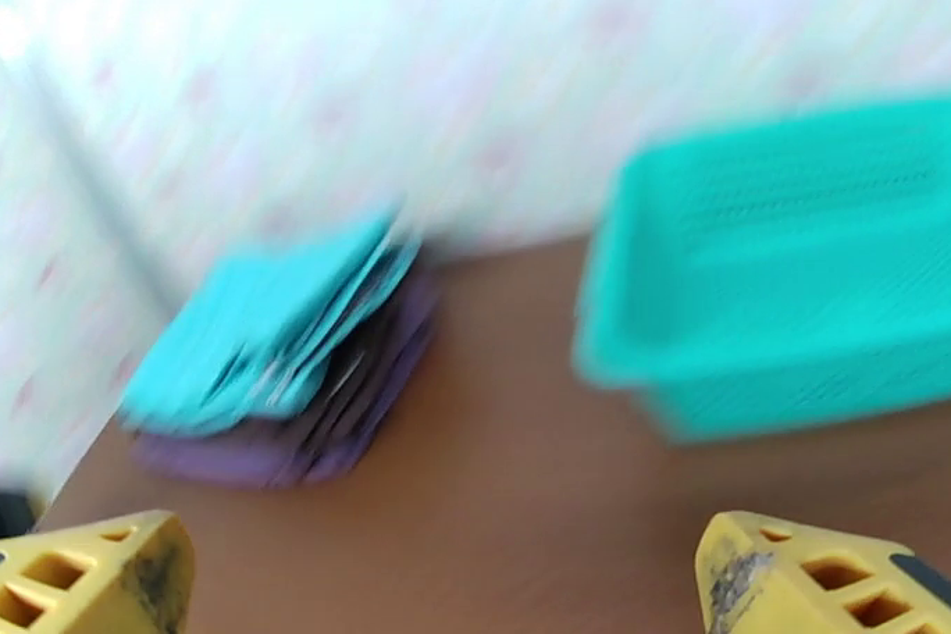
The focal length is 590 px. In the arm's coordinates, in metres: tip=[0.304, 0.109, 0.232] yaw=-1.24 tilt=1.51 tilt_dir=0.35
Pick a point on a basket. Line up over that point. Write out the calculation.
Basket: at (818, 263)
Where the gripper would land: below the picture
Gap right in the picture ≈ 0.210 m
Gap up in the picture ≈ 0.276 m
Picture right, in the arm's axes = (cos(yaw), sin(yaw)) = (cos(-1.24), sin(-1.24)) = (0.325, -0.946)
Picture up, in the arm's axes = (-sin(yaw), cos(yaw)) = (0.946, 0.325)
Move = gap right × picture right + gap up × picture up = 0.210 × (0.325, -0.946) + 0.276 × (0.946, 0.325) = (0.329, -0.109) m
Target = tip + move = (0.304, 0.109) + (0.329, -0.109) = (0.633, 0.000) m
Distance to move = √(0.329² + (-0.109)²) = 0.347 m
Lined up to begin with (within 0.02 m)? 0.347 ≥ 0.02, so no
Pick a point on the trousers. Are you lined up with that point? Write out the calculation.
Trousers: at (274, 337)
Where the gripper would land: below the picture
Gap right in the picture ≈ -0.225 m
Gap up in the picture ≈ 0.315 m
Picture right, in the arm's axes = (cos(yaw), sin(yaw)) = (cos(-1.24), sin(-1.24)) = (0.325, -0.946)
Picture up, in the arm's axes = (-sin(yaw), cos(yaw)) = (0.946, 0.325)
Move = gap right × picture right + gap up × picture up = -0.225 × (0.325, -0.946) + 0.315 × (0.946, 0.325) = (0.225, 0.315) m
Target = tip + move = (0.304, 0.109) + (0.225, 0.315) = (0.529, 0.424) m
Distance to move = √(0.225² + 0.315²) = 0.387 m
Lined up (within 0.02 m)? 0.387 ≥ 0.02, so no
